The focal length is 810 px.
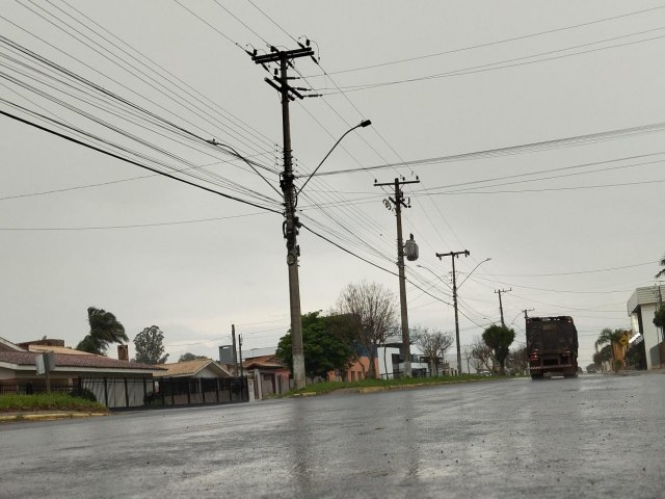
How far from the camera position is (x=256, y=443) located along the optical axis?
929 centimetres

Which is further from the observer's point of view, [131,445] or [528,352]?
[528,352]

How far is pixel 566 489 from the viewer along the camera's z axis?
4.93 m

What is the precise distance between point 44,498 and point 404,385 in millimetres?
32308

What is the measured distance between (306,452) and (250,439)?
217cm

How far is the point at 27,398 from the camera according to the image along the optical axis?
25859 mm

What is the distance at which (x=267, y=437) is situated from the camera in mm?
10156

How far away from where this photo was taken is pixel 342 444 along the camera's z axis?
8562 mm

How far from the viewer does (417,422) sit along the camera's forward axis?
1121 cm

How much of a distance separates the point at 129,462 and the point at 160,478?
150cm

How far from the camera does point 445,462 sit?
6.54 meters

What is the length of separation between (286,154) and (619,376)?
54.5ft

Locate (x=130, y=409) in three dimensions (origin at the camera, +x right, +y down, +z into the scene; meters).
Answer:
(-10.62, 8.38, 42.66)

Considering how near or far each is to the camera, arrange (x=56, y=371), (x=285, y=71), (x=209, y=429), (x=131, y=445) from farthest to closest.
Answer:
(x=56, y=371)
(x=285, y=71)
(x=209, y=429)
(x=131, y=445)

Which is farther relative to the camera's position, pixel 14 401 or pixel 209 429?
pixel 14 401

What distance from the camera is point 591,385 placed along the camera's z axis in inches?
907

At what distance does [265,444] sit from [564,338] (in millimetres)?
38846

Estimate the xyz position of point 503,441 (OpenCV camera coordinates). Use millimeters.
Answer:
(1672, 1876, 7941)

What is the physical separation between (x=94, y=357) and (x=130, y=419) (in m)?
39.1

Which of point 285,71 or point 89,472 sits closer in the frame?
point 89,472

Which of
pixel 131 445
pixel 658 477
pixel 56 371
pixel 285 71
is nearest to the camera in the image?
pixel 658 477

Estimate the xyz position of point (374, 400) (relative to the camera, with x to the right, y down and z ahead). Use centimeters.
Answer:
(104, 375, 2011)

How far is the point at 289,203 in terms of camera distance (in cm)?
3275
